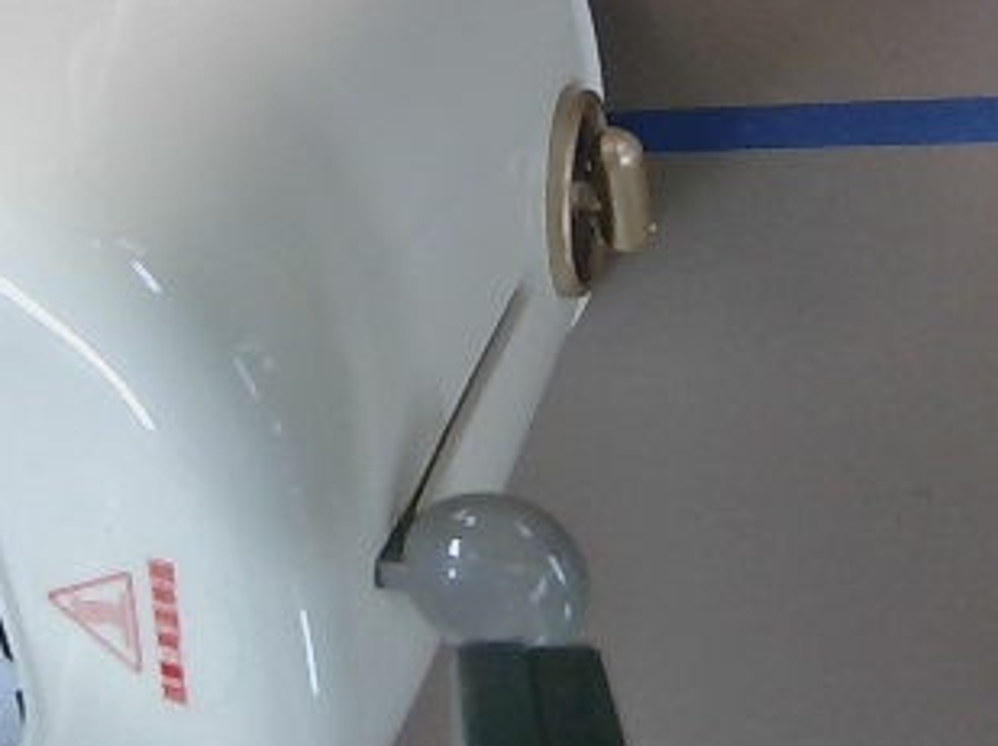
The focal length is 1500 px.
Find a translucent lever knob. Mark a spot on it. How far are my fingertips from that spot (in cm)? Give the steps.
Where the fingertips would meet: at (527, 738), depth ≈ 16.0 cm
Translucent lever knob: at (492, 566), depth ≈ 19.0 cm
Forward = object depth - fingertip depth = 19.0 - 16.0 = 3.0 cm
Right of the fingertips ≈ -0.2 cm
Down from the fingertips ≈ -1.1 cm
Distance = √(forward² + right² + down²) = √(3.0² + (-0.2)² + (-1.1)²) = 3.2 cm
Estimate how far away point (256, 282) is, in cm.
18.6
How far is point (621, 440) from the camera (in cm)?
35.8
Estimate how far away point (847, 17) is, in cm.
29.3
